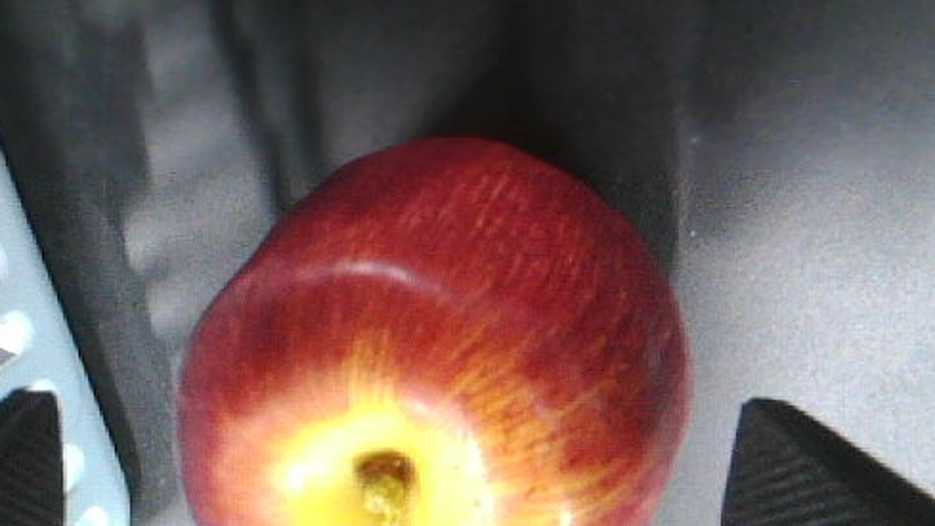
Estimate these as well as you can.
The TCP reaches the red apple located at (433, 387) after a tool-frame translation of 0 cm right, 1 cm up and 0 cm forward.
